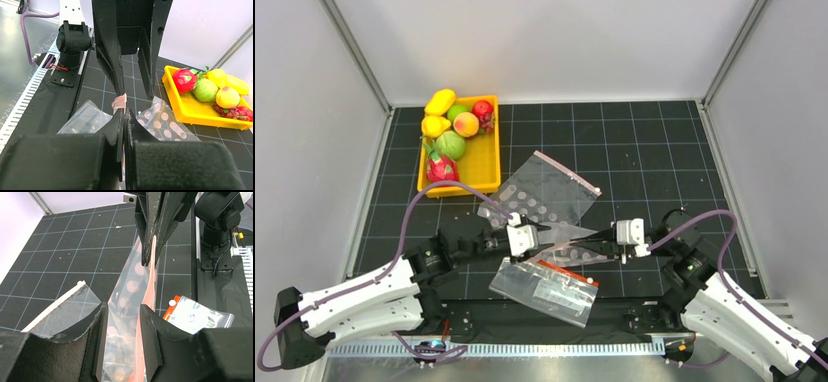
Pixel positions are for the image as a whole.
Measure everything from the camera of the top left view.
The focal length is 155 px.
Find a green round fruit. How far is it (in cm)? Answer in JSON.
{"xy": [204, 90], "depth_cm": 59.1}
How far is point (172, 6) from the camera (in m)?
0.661
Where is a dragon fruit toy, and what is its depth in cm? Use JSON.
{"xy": [184, 78], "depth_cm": 55.9}
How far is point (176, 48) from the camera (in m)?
0.804
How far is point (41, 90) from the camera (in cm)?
42.2
